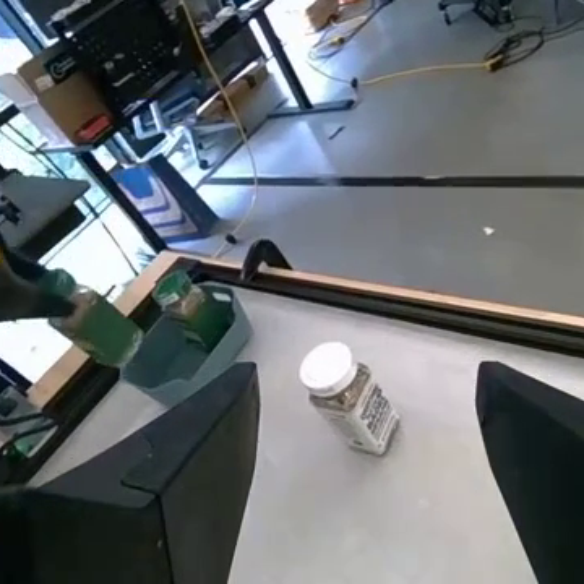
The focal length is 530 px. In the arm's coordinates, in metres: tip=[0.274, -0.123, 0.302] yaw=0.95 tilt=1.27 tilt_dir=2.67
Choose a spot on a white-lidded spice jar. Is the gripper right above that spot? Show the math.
White-lidded spice jar: at (344, 395)
Going straight down, the gripper lands: below the image
Gap right in the image ≈ -0.099 m
Gap up in the image ≈ 0.191 m
Image right, in the arm's axes = (cos(yaw), sin(yaw)) = (cos(0.95), sin(0.95)) = (0.582, 0.813)
Image up, in the arm's axes = (-sin(yaw), cos(yaw)) = (-0.813, 0.582)
Move = gap right × image right + gap up × image up = -0.099 × (0.582, 0.813) + 0.191 × (-0.813, 0.582) = (-0.213, 0.031) m
New position = tip + move = (0.274, -0.123) + (-0.213, 0.031) = (0.061, -0.092) m
Length of the move = √((-0.213)² + 0.031²) = 0.215 m
Lined up (within 0.02 m)? 0.215 ≥ 0.02, so no
